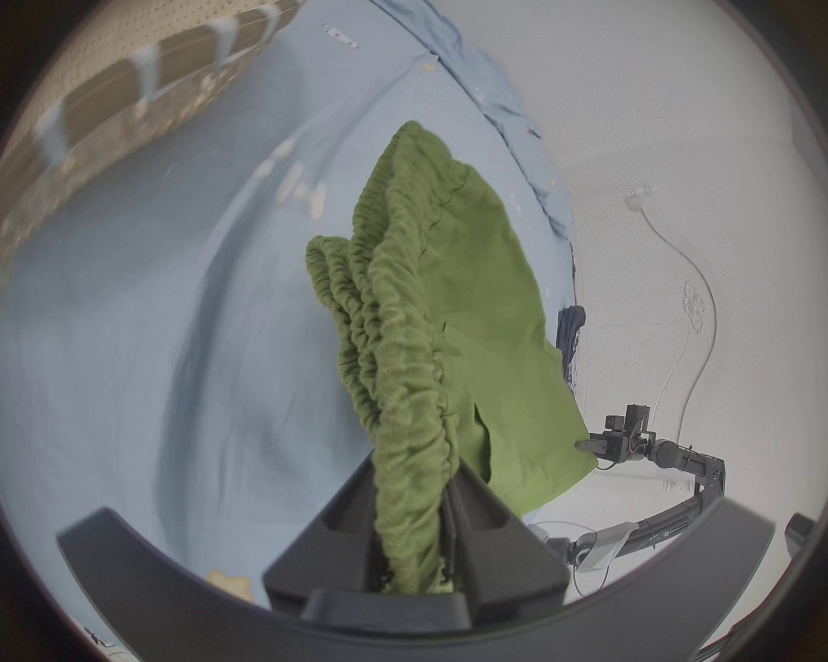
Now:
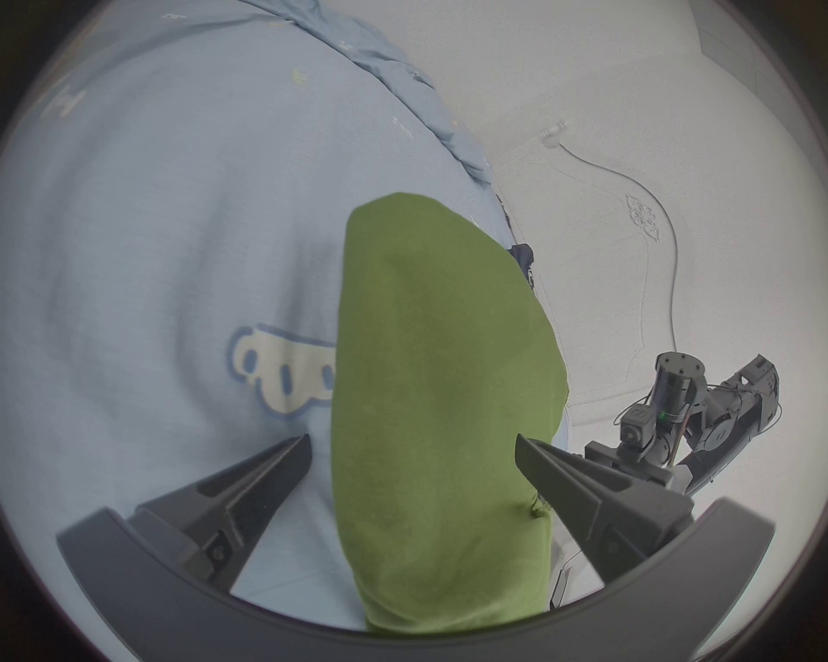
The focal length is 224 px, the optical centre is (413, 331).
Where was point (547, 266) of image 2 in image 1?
[594, 325]
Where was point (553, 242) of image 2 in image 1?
[607, 304]
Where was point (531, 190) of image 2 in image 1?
[602, 247]
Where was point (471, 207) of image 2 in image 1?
[547, 274]
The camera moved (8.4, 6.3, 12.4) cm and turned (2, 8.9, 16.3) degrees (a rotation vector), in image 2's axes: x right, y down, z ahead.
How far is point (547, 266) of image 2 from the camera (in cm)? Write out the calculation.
Match in image 1: (594, 325)
Lens distortion: too large to triangulate
Depth by eye ≈ 81.7 cm
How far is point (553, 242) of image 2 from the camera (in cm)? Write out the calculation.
Match in image 1: (607, 304)
Lens distortion: too large to triangulate
Depth by eye ≈ 80.6 cm
